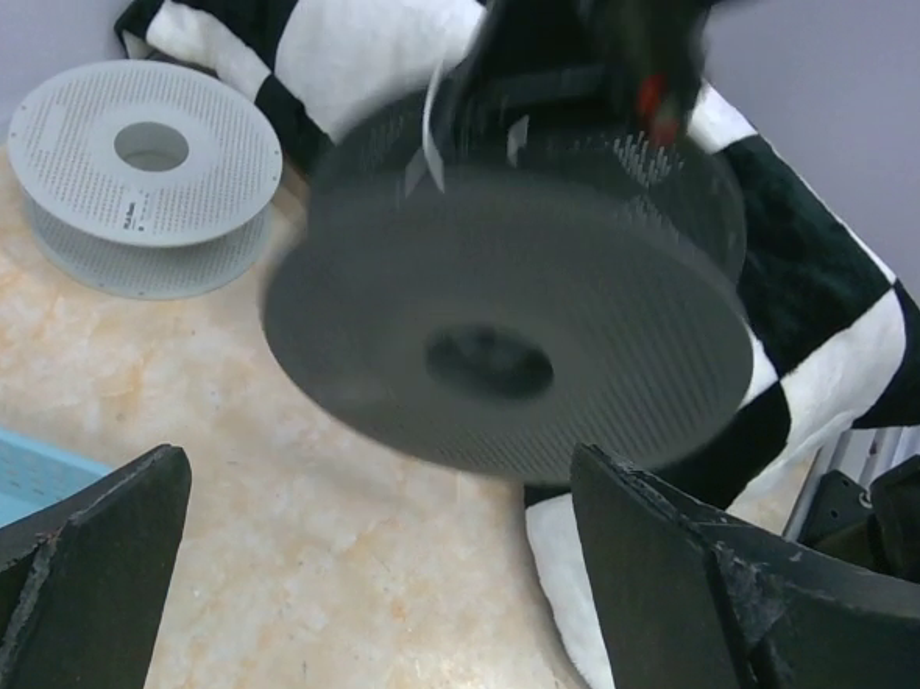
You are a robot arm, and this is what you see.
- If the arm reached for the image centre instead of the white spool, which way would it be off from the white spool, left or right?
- right
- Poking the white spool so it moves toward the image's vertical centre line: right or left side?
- left
